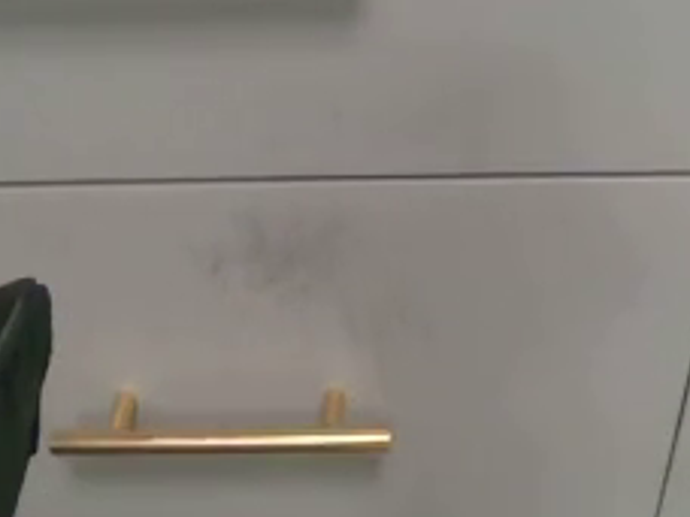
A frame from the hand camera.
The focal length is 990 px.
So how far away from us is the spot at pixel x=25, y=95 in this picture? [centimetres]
It's roughly 34.2 centimetres from the lens.
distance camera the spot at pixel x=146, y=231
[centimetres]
It's 37.6 centimetres away.
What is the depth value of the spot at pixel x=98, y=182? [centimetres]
36.5 centimetres from the camera.
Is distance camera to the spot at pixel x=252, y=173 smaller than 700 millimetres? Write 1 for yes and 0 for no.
1
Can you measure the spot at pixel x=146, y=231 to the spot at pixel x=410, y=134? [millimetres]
Looks like 107 millimetres.
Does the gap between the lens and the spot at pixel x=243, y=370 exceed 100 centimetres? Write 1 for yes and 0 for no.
0
